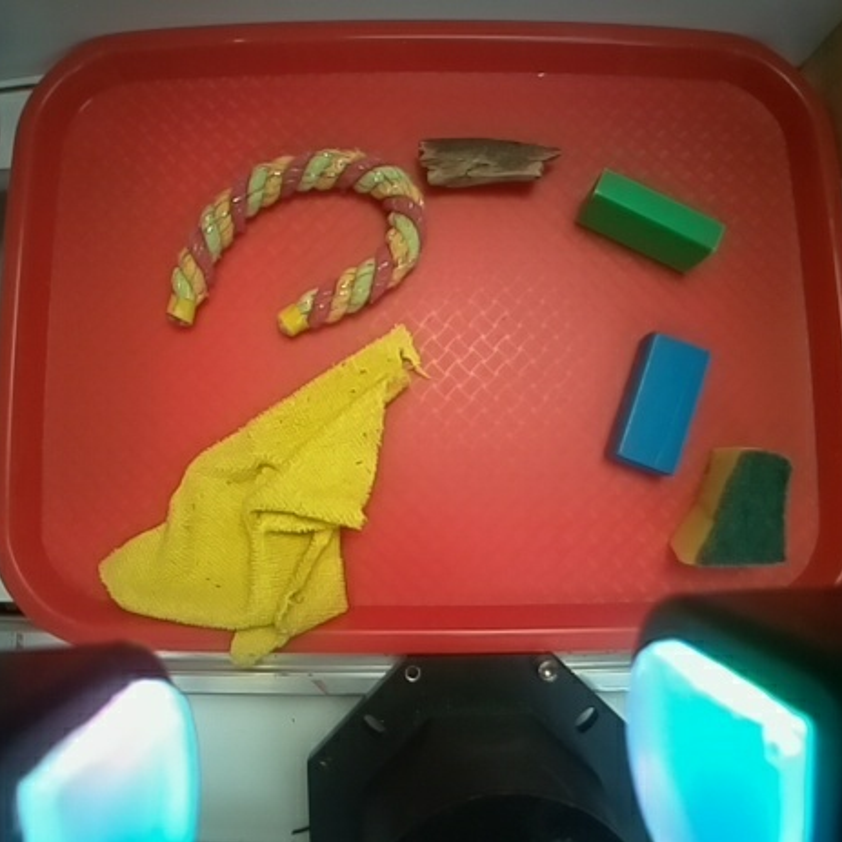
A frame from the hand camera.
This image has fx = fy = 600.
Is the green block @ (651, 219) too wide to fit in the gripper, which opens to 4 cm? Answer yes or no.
No.

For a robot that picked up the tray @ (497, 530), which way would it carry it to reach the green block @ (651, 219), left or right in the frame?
Right.

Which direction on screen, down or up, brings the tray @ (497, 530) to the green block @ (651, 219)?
Up.

